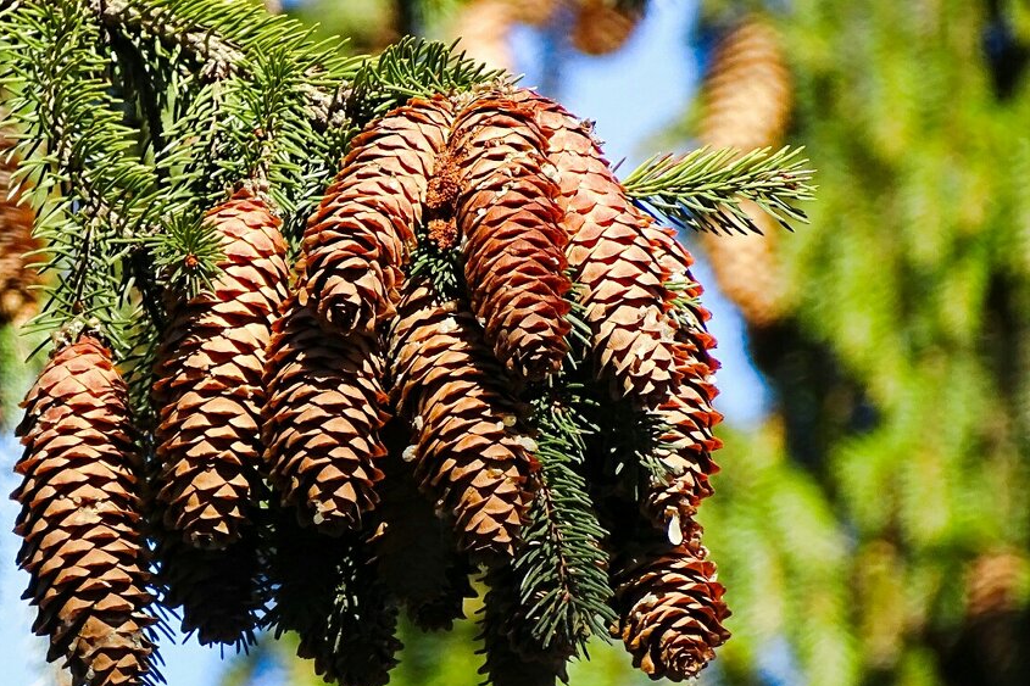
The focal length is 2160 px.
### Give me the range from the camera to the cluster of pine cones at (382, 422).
70.4cm

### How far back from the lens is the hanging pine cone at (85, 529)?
70.3cm

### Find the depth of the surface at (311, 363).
69.6cm

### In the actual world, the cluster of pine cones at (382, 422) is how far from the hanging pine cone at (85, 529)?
10.3cm

